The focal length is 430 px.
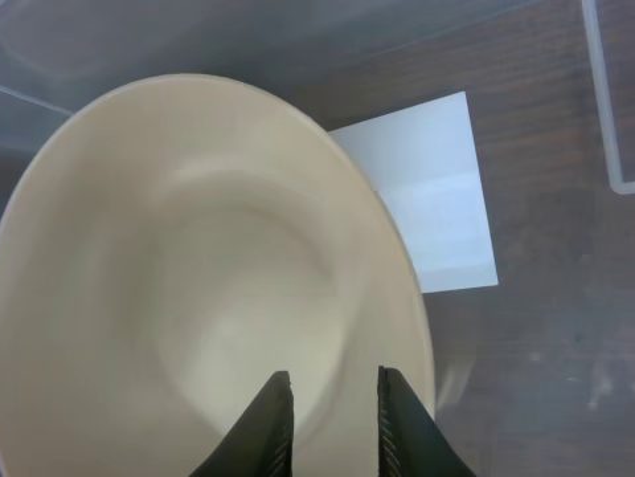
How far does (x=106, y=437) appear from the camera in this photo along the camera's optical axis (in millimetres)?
204

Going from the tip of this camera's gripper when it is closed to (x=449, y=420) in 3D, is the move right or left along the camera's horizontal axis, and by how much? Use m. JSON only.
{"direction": "right", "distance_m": 0.050}

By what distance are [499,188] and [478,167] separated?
11mm

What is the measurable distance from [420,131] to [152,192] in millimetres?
125

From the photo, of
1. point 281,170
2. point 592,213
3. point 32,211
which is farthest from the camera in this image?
point 32,211

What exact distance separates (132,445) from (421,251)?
162mm

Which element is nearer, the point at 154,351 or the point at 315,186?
the point at 315,186

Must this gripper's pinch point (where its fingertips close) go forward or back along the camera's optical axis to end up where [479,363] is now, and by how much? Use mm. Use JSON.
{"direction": "forward", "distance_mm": 65}

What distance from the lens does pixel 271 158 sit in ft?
0.560

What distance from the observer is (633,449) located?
0.139 metres

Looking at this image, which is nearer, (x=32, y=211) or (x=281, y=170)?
(x=281, y=170)

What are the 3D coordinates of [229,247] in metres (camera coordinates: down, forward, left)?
(0.004, 0.201, 0.041)

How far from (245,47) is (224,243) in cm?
9.2

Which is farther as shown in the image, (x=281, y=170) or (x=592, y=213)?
(x=281, y=170)

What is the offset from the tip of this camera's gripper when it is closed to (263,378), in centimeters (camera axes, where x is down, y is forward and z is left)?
(2.7, 9.5, 2.5)

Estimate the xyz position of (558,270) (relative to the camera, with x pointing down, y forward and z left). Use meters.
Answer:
(0.011, 0.147, -0.084)

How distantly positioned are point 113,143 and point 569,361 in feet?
0.643

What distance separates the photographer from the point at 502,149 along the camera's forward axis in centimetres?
15.4

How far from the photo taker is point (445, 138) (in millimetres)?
161

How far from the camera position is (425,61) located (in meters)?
0.164

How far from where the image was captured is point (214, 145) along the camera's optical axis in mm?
179

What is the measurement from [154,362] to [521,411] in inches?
6.54

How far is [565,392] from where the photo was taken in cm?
14.7

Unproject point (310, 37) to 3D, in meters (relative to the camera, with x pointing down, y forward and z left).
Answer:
(-0.087, 0.186, 0.003)

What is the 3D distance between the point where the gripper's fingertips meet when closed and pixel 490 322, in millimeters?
89

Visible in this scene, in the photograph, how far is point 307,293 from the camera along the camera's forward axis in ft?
0.604

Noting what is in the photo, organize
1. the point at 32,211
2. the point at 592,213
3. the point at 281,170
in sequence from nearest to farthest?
the point at 592,213, the point at 281,170, the point at 32,211
